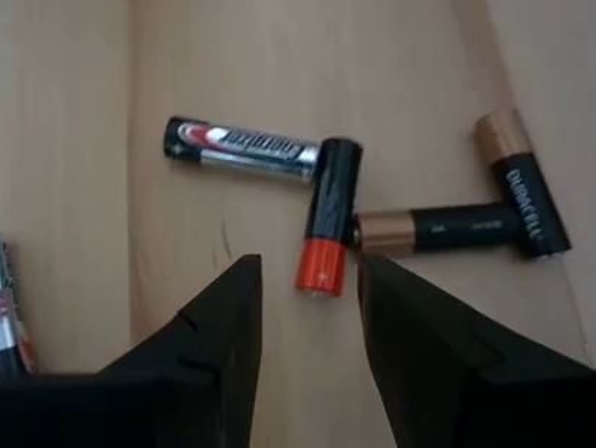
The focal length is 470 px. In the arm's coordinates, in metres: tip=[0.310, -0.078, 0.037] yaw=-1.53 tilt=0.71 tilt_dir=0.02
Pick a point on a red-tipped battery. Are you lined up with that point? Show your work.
Red-tipped battery: pixel (328, 231)
Where the gripper would land if it went straight down: (302, 294)
Gap right in the image: about 0.008 m
Gap up in the image: about 0.019 m
Image right, in the arm's axes = (cos(yaw), sin(yaw)) = (cos(-1.53), sin(-1.53)) = (0.041, -0.999)
Image up, in the arm's axes = (-sin(yaw), cos(yaw)) = (0.999, 0.041)
Move = gap right * image right + gap up * image up = 0.008 * (0.041, -0.999) + 0.019 * (0.999, 0.041) = (0.019, -0.007) m
Target = tip + move = (0.310, -0.078) + (0.019, -0.007) = (0.329, -0.085) m
Length of the move = sqrt(0.019^2 + (-0.007)^2) = 0.02025 m
Lined up (within 0.02 m)? 0.02025 >= 0.02, so no
